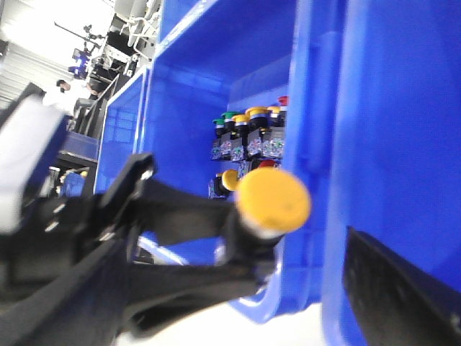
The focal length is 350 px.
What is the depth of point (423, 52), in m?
0.24
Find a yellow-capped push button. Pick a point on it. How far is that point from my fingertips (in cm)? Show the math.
Where the fingertips would meet: at (237, 262), depth ≈ 11.7 cm
Yellow-capped push button: at (274, 202), depth ≈ 17.1 cm
Forward = object depth - fingertip depth = 17.1 - 11.7 = 5.4 cm
Right of the fingertips ≈ 1.9 cm
Down from the fingertips ≈ -1.4 cm
Distance = √(forward² + right² + down²) = √(5.4² + 1.9² + (-1.4)²) = 5.9 cm
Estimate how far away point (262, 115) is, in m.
0.54
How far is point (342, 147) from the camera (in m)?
0.22
